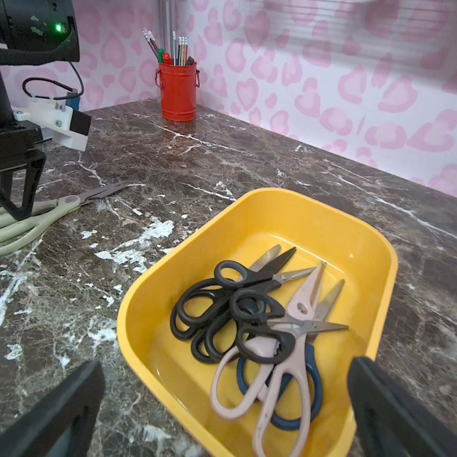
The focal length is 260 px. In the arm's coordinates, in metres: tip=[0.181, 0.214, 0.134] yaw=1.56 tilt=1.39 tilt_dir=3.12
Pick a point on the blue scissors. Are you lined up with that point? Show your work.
Blue scissors: at (286, 424)
Going straight down, the gripper lands at: (216, 433)
Error right in the picture ≈ 0.051 m
Error up in the picture ≈ 0.021 m
Picture right, in the arm's axes = (cos(yaw), sin(yaw)) = (cos(1.56), sin(1.56)) = (0.011, 1.000)
Picture up, in the arm's axes = (-sin(yaw), cos(yaw)) = (-1.000, 0.011)
Move = error right · picture right + error up · picture up = 0.051 · (0.011, 1.000) + 0.021 · (-1.000, 0.011) = (-0.020, 0.051) m
New position = tip + move = (0.181, 0.214) + (-0.020, 0.051) = (0.161, 0.265) m
Distance to move = √((-0.020)² + 0.051²) = 0.055 m
Lined up (within 0.02 m)? 0.055 ≥ 0.02, so no
